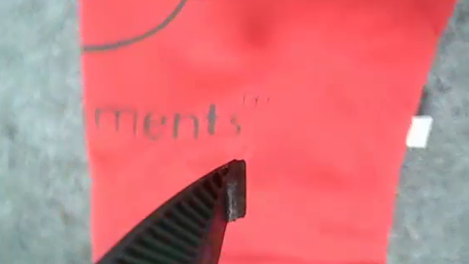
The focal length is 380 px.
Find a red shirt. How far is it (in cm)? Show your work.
Pixel: (274, 44)
Edges: (84, 91), (414, 114)
Size in the image = √((414 − 84)² + (114 − 91)²) = 331 px
True size ≈ 16.2 cm
Depth = focal length × true size / size in the image = 380 × 16.2 / 331 = 18.6 cm
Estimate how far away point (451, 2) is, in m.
0.162
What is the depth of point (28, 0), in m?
0.175
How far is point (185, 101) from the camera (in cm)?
18.7
